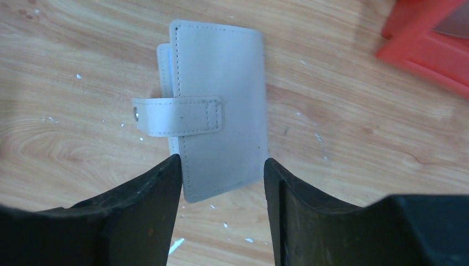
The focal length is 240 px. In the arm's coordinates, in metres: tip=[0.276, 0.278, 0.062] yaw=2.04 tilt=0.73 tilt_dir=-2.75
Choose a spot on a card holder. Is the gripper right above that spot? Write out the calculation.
Card holder: at (221, 94)
Going straight down, the gripper lands at: (222, 154)
Gap right in the image ≈ 0.000 m
Gap up in the image ≈ 0.042 m
Image right, in the arm's axes = (cos(yaw), sin(yaw)) = (cos(2.04), sin(2.04)) = (-0.452, 0.892)
Image up, in the arm's axes = (-sin(yaw), cos(yaw)) = (-0.892, -0.452)
Move = gap right × image right + gap up × image up = 0.000 × (-0.452, 0.892) + 0.042 × (-0.892, -0.452) = (-0.037, -0.019) m
Goal = tip + move = (0.276, 0.278) + (-0.037, -0.019) = (0.239, 0.259) m
Distance to move = √((-0.037)² + (-0.019)²) = 0.042 m
Lined up (within 0.02 m)? 0.042 ≥ 0.02, so no
